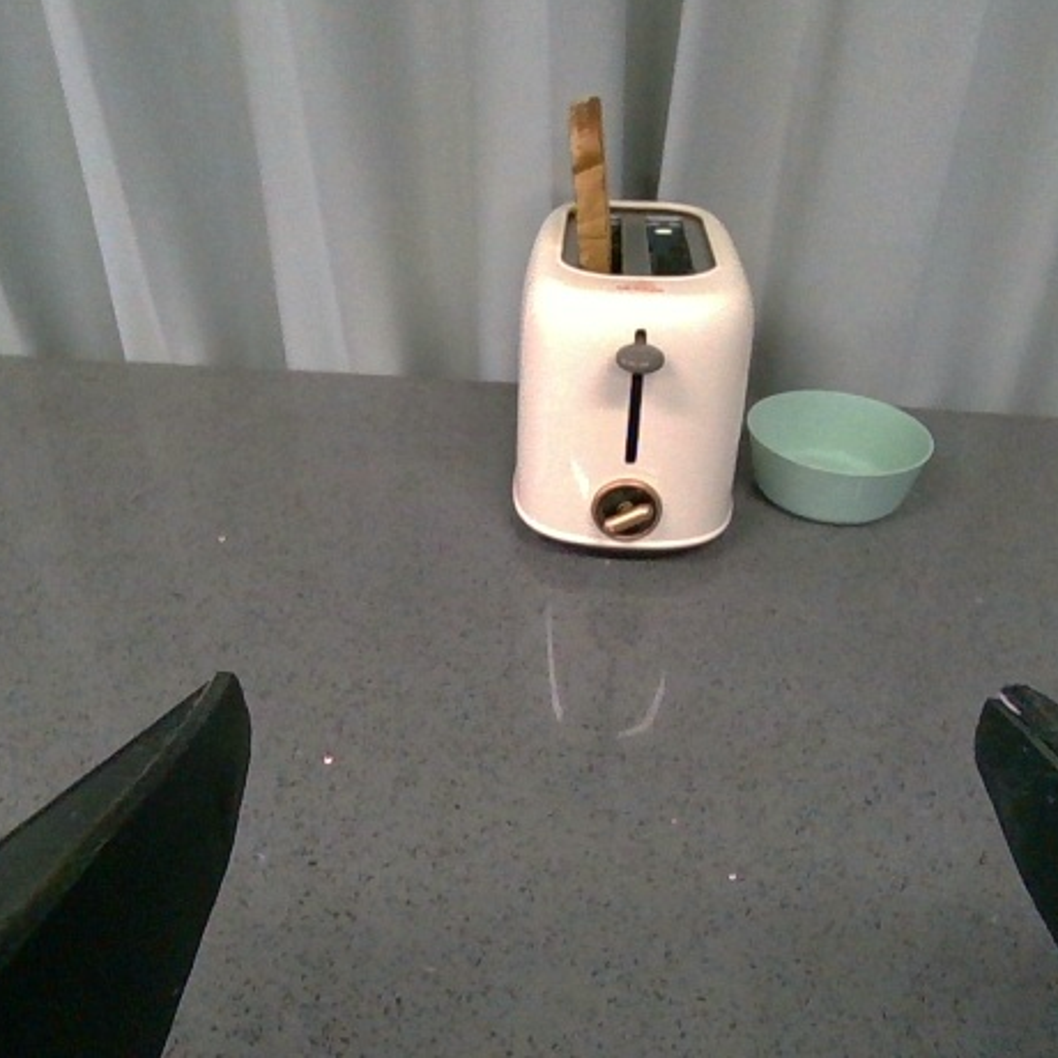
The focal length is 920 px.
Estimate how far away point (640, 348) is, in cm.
46.2
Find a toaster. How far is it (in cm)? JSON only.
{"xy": [633, 350], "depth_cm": 46.2}
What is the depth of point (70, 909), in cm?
6.8
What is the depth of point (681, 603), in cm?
52.3
